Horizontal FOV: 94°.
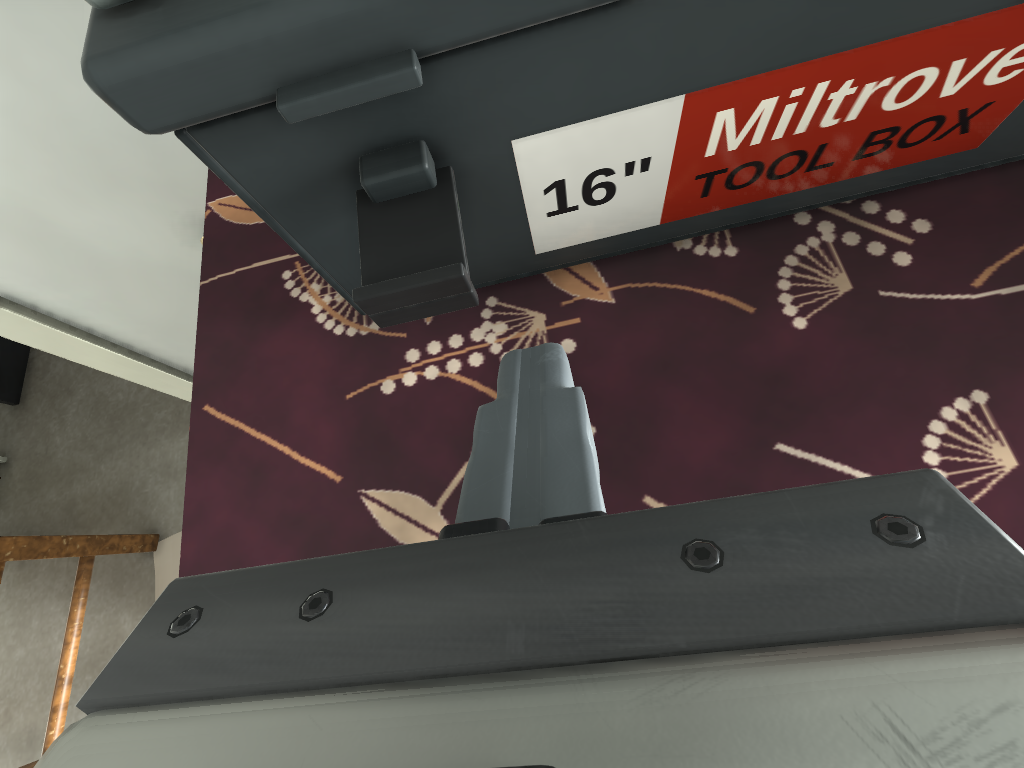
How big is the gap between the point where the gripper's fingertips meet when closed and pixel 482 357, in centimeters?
9.1

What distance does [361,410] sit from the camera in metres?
0.242

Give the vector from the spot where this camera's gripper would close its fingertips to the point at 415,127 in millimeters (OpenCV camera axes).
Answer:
(-40, -80, 3)

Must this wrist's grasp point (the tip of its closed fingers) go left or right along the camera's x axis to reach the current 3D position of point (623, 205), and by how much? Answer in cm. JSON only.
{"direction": "right", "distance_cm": 4.0}

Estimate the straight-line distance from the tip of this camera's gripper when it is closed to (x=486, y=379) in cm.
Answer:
8.6

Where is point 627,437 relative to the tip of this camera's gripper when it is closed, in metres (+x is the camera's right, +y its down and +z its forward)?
(0.044, 0.028, 0.063)

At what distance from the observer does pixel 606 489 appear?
0.689 ft

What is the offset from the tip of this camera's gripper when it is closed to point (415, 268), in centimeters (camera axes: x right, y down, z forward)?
(-4.0, -3.4, 0.2)

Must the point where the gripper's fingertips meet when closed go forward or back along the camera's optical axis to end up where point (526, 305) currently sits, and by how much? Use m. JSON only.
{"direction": "forward", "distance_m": 0.093}

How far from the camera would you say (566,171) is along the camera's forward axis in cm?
18.4

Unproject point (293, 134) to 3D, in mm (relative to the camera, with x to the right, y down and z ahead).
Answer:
(-69, -79, 151)

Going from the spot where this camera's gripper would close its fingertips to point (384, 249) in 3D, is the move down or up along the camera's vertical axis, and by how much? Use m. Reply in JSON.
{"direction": "up", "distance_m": 0.042}

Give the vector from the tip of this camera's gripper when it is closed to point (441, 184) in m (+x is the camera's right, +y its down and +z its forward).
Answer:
(-0.033, -0.065, 0.011)

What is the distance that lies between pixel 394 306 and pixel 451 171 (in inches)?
2.09

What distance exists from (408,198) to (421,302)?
0.131 ft

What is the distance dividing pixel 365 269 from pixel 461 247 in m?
0.033

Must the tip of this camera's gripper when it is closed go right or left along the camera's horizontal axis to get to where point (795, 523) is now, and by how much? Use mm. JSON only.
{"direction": "right", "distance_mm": 25}

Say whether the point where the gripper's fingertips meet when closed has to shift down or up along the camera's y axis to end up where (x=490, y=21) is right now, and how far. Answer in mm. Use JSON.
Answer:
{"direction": "up", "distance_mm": 90}

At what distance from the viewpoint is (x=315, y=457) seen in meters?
0.238

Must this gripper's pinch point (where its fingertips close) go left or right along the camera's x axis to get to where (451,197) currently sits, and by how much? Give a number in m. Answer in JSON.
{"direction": "left", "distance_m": 0.029}
